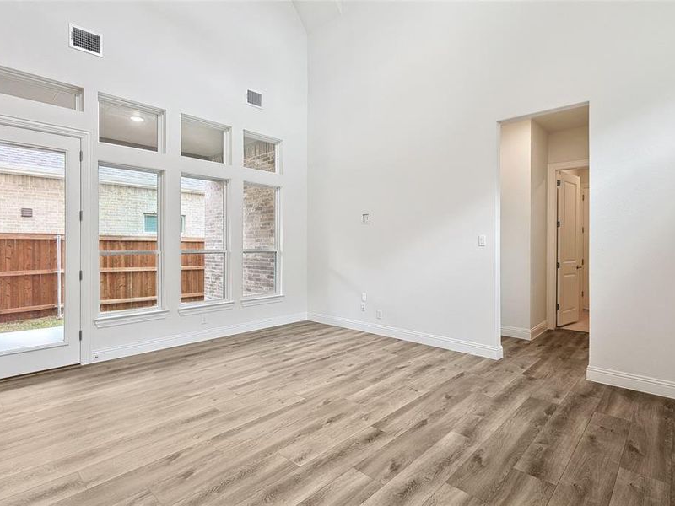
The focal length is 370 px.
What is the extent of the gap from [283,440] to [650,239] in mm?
3405

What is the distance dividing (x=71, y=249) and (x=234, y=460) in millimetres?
3040

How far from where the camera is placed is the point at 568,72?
365 cm

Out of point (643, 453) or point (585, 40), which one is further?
point (585, 40)

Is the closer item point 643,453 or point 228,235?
point 643,453

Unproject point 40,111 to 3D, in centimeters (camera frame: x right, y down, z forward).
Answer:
(-293, -139, 374)

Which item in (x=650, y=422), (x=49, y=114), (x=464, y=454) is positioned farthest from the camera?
(x=49, y=114)

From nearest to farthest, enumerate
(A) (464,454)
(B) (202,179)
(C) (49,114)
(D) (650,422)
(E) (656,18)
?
(A) (464,454) < (D) (650,422) < (E) (656,18) < (C) (49,114) < (B) (202,179)

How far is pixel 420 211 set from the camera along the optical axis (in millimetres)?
4816

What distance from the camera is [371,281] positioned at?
17.8ft

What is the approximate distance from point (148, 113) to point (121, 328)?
2.59m

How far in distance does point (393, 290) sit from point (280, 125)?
311 cm

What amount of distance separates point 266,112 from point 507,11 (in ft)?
11.2

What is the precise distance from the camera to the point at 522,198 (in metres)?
5.23

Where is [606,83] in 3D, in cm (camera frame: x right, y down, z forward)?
(247, -157, 341)

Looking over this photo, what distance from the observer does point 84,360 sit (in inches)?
158

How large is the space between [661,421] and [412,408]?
5.81ft

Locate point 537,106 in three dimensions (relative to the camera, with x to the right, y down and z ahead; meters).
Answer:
(2.07, -1.52, 3.86)

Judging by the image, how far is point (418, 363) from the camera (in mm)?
4023

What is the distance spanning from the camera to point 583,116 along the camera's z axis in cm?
491

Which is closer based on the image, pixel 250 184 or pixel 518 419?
pixel 518 419

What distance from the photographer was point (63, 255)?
154 inches

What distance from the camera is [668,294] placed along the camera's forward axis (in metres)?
3.11
